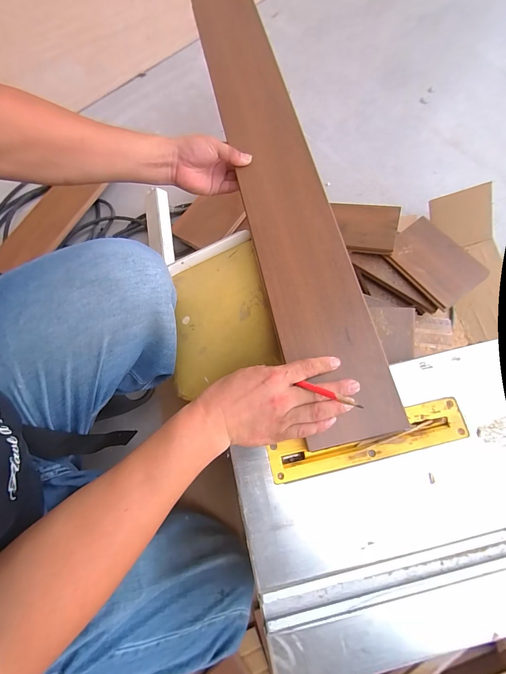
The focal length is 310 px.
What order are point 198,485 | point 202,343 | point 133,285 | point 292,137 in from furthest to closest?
point 198,485, point 292,137, point 202,343, point 133,285

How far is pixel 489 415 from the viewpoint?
38.9cm

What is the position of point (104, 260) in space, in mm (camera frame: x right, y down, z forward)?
(-156, -81, 330)

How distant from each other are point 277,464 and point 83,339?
26.0 cm

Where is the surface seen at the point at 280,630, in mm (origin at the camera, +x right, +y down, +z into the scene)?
(28, 306, 328)

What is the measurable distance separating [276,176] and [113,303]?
1.067 ft

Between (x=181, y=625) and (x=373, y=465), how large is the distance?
331mm

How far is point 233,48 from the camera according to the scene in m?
0.586

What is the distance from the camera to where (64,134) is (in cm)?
38.5

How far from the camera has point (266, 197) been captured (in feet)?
1.586

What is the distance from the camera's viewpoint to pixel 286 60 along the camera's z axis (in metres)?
1.009

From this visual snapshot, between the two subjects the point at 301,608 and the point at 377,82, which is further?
the point at 377,82

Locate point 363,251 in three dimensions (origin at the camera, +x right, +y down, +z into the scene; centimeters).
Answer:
(23.8, -18.5, 68.0)

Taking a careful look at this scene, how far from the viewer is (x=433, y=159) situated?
88.2cm

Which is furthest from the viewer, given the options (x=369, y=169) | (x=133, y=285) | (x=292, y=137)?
(x=369, y=169)

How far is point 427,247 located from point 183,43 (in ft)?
3.311

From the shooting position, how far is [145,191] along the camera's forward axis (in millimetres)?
778

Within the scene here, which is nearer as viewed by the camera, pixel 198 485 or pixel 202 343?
pixel 202 343

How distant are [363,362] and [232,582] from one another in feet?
1.278

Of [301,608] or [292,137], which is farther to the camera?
[292,137]

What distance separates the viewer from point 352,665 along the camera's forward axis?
318mm

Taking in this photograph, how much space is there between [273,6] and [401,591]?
1.626 metres

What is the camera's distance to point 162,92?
100.1 cm
